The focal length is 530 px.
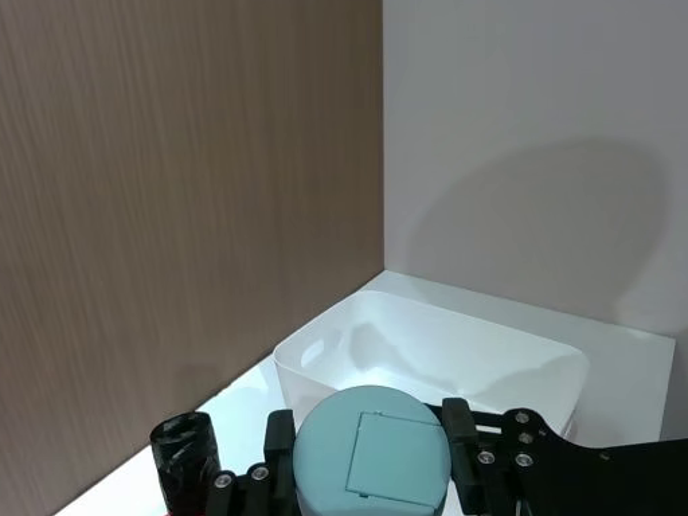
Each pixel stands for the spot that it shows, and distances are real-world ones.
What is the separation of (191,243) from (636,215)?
59.5 centimetres

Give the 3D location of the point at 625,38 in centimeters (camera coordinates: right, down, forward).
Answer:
(35.5, -27.7, 65.7)

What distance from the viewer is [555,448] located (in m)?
0.212

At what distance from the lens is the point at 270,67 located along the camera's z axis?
65.6 centimetres

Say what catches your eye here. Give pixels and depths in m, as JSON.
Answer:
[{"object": "white box", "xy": [453, 355], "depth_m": 0.654}]

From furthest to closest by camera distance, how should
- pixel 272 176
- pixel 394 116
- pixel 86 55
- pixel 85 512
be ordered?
1. pixel 394 116
2. pixel 272 176
3. pixel 85 512
4. pixel 86 55

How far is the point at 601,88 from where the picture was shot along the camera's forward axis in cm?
69.3

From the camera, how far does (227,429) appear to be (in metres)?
0.629

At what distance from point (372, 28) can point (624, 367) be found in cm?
61.4

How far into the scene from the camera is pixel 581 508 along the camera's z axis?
0.194m

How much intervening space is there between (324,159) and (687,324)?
572 millimetres

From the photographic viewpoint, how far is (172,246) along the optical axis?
0.589m

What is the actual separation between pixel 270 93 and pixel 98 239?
284 mm

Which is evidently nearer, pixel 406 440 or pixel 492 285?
pixel 406 440

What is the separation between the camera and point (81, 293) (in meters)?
0.509

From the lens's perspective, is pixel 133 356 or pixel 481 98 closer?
pixel 133 356

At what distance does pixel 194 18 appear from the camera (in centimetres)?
55.1

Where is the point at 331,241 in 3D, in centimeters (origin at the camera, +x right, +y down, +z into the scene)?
(-2.0, -2.7, 84.8)
